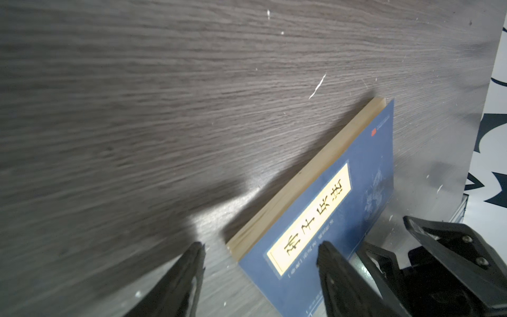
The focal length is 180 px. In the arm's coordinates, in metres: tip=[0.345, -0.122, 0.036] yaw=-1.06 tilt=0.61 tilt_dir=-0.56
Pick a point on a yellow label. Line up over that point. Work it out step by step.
Yellow label: pixel (294, 239)
Spot straight below the gripper: (237, 228)
Offset right in the picture ≈ 0.040 m
Offset up in the picture ≈ -0.014 m
Picture right, in the arm's axes = (cos(yaw), sin(yaw)) = (cos(-1.06), sin(-1.06)) = (0.489, -0.872)
Picture up, in the arm's axes = (-sin(yaw), cos(yaw)) = (0.872, 0.489)
Move = offset right × picture right + offset up × picture up = 0.040 × (0.489, -0.872) + (-0.014) × (0.872, 0.489) = (0.007, -0.042) m
New position = tip + move = (0.345, -0.122) + (0.007, -0.042) = (0.352, -0.164) m
Distance to move = √(0.007² + (-0.042)²) = 0.043 m
Lined up before moving (within 0.02 m)? 0.043 ≥ 0.02, so no
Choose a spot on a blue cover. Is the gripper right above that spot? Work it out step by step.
Blue cover: pixel (293, 291)
Spot straight below the gripper: (237, 228)
Offset right in the picture ≈ 0.042 m
Offset up in the picture ≈ -0.060 m
Picture right, in the arm's axes = (cos(yaw), sin(yaw)) = (cos(-1.06), sin(-1.06)) = (0.489, -0.872)
Picture up, in the arm's axes = (-sin(yaw), cos(yaw)) = (0.872, 0.489)
Move = offset right × picture right + offset up × picture up = 0.042 × (0.489, -0.872) + (-0.060) × (0.872, 0.489) = (-0.032, -0.066) m
New position = tip + move = (0.345, -0.122) + (-0.032, -0.066) = (0.313, -0.188) m
Distance to move = √((-0.032)² + (-0.066)²) = 0.073 m
Lined up (within 0.02 m)? 0.073 ≥ 0.02, so no
